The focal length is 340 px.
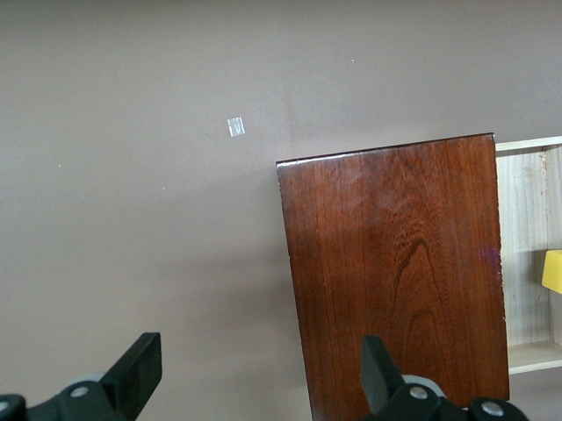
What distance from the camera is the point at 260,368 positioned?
640 mm

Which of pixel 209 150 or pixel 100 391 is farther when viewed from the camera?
pixel 209 150

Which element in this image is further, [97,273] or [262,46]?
[97,273]

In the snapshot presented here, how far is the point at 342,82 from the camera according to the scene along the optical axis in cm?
58.0

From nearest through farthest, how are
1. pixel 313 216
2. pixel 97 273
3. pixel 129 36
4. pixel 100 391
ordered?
pixel 100 391, pixel 313 216, pixel 129 36, pixel 97 273

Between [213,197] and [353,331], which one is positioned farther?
[213,197]

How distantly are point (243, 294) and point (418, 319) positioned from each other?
315 mm

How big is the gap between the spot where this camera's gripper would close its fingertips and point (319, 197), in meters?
0.247

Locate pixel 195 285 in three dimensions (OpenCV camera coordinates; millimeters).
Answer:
(-160, 129, 617)

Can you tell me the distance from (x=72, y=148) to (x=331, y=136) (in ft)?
1.469

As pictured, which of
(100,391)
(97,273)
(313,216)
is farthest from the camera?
(97,273)

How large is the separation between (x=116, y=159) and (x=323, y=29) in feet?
1.370

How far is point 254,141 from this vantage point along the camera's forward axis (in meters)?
0.589

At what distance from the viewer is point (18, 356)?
625 millimetres

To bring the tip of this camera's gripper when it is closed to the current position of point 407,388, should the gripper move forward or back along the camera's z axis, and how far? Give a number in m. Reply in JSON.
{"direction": "back", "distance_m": 0.058}

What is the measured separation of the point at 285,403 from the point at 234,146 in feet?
1.618

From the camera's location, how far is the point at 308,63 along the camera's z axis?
57.5cm

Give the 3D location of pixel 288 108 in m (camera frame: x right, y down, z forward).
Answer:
(0.008, -0.182, 0.583)

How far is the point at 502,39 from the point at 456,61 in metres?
0.087

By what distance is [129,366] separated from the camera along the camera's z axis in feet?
0.401

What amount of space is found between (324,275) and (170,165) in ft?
1.133

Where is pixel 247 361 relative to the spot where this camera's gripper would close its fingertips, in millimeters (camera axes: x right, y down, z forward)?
(-58, 215, 473)

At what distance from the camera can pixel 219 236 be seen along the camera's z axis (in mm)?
607

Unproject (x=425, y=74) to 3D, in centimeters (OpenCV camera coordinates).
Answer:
(24.4, -24.0, 58.2)

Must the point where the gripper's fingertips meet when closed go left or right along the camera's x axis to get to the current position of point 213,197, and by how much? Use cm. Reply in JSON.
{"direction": "left", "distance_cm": 11.3}

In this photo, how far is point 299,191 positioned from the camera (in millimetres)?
391

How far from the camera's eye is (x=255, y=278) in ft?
2.028
